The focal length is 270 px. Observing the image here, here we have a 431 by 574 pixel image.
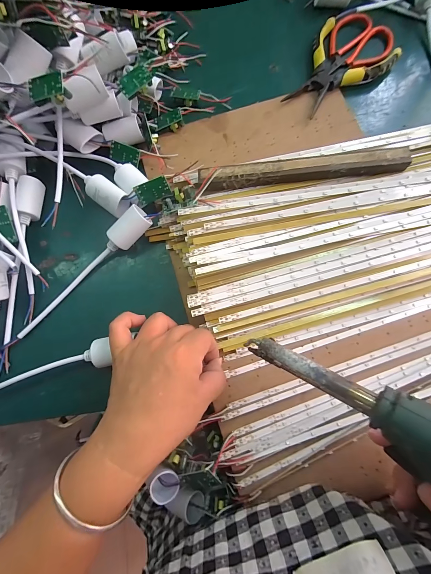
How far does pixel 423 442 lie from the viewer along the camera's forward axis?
142 mm

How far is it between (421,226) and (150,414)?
0.296 metres

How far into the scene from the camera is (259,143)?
12.77 inches

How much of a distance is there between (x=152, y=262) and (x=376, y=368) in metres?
0.256

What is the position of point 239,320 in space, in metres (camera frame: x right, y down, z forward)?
(0.023, 0.032, 0.257)

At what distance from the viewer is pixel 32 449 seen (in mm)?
380

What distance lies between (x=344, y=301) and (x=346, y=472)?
15.8 cm

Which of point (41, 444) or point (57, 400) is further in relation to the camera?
point (41, 444)

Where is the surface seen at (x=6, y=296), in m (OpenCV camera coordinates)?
(-0.216, 0.010, 0.274)

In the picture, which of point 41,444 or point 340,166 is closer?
point 340,166

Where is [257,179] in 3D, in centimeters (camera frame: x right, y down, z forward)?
(4.5, -11.6, 28.4)

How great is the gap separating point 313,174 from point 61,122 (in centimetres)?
27.4

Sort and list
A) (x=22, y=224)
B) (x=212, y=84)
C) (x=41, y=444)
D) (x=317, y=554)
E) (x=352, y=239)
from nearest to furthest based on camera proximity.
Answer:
(x=317, y=554)
(x=352, y=239)
(x=22, y=224)
(x=212, y=84)
(x=41, y=444)

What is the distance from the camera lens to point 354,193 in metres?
0.271

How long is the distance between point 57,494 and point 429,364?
1.075 ft

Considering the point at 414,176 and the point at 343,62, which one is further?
the point at 343,62

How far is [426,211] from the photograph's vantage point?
0.259 meters

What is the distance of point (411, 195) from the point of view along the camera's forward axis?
0.264m

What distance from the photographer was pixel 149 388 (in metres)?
0.194

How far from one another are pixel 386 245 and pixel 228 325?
17.2cm

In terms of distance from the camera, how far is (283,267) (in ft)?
0.840

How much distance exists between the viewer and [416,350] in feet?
0.858

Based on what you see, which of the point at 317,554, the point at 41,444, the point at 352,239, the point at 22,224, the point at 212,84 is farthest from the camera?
the point at 41,444
